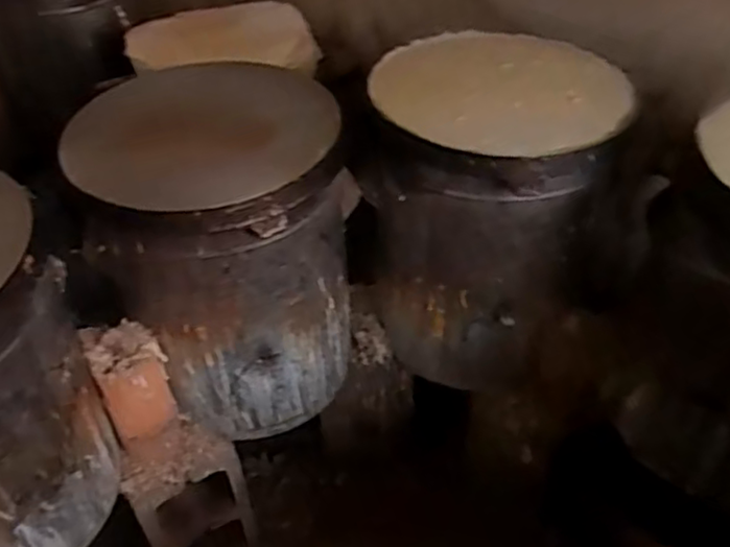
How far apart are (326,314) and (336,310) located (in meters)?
0.045

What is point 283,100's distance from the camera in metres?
1.034

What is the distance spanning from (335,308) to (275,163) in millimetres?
320

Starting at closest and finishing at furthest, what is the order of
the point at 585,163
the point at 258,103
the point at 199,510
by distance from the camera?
the point at 585,163 → the point at 258,103 → the point at 199,510

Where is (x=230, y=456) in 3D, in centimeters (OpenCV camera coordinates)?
(-23.5, 32.0, 123.2)

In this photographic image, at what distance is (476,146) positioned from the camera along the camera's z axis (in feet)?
3.129

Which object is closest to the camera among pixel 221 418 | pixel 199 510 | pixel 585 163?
pixel 585 163

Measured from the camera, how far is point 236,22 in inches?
63.88

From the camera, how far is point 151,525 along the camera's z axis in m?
1.169

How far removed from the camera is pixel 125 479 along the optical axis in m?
1.170

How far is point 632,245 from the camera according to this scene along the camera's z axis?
110.2 cm

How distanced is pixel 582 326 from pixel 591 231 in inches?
6.64

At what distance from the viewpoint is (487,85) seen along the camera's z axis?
1.050 meters

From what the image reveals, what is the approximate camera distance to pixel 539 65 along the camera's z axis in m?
1.111

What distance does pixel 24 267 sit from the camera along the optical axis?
32.12 inches

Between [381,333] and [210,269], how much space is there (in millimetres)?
468

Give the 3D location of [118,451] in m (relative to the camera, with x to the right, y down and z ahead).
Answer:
(-0.415, 0.300, 1.183)

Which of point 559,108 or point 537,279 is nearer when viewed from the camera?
point 559,108

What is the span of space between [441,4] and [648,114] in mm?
476

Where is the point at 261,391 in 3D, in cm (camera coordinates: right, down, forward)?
(-16.7, 19.1, 114.0)

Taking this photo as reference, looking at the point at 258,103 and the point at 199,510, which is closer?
the point at 258,103

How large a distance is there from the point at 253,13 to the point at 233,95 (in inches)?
26.03
